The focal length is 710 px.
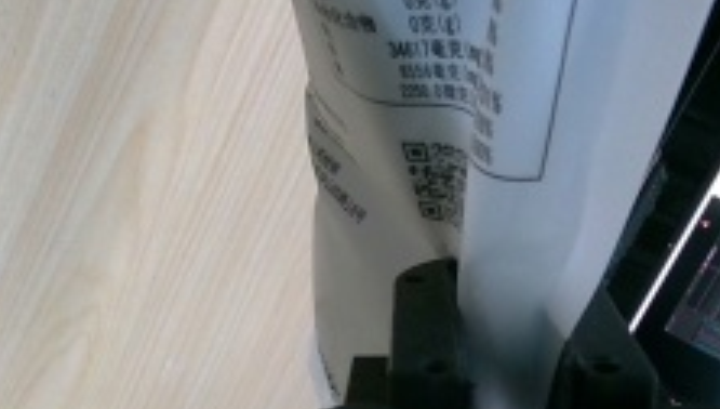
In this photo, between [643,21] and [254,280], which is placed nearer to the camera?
[643,21]

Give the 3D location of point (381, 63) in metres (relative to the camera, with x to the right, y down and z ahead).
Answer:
(0.003, -0.019, 0.097)

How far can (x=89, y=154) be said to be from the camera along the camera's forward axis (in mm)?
238

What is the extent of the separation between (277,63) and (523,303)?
0.240 meters

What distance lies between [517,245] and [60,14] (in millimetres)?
169

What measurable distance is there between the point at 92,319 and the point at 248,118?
10.2 cm

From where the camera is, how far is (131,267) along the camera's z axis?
28.4 centimetres

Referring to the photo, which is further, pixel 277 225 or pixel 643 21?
pixel 277 225

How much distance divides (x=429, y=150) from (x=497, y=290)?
0.028m

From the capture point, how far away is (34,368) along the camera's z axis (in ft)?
0.857

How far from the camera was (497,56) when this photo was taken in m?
0.072

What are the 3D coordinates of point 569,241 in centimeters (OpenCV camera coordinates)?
(2.4, 0.4, 8.0)

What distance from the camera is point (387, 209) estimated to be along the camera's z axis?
0.122 m

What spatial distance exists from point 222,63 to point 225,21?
0.055 ft

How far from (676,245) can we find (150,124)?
1.498m

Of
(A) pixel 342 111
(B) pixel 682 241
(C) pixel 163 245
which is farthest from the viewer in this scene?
(B) pixel 682 241

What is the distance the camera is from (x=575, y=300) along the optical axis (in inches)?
3.25

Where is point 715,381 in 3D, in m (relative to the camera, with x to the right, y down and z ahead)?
(0.804, 0.398, 1.494)

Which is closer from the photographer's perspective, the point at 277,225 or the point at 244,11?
the point at 244,11

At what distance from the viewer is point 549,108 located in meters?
0.073

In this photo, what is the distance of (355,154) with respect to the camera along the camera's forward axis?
0.396 feet

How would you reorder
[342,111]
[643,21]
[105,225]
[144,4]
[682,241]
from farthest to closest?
1. [682,241]
2. [105,225]
3. [144,4]
4. [342,111]
5. [643,21]

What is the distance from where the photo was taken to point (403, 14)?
0.304 feet
